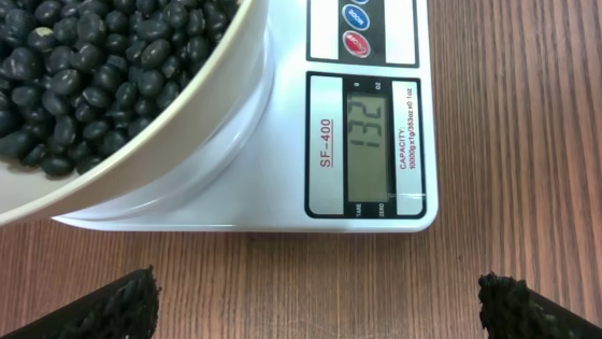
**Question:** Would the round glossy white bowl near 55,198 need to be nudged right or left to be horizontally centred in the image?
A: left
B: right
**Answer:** B: right

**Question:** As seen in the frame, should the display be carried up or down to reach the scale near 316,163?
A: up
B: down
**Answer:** B: down

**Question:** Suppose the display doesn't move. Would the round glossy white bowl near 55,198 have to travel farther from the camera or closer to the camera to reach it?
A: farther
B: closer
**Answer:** A: farther

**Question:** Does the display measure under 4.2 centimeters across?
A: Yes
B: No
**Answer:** A: Yes

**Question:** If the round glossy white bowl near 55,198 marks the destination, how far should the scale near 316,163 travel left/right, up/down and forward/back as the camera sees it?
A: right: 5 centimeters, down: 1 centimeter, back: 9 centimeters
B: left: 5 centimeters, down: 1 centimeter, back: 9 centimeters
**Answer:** B: left: 5 centimeters, down: 1 centimeter, back: 9 centimeters

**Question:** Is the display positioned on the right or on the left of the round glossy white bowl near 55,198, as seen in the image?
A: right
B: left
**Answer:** A: right

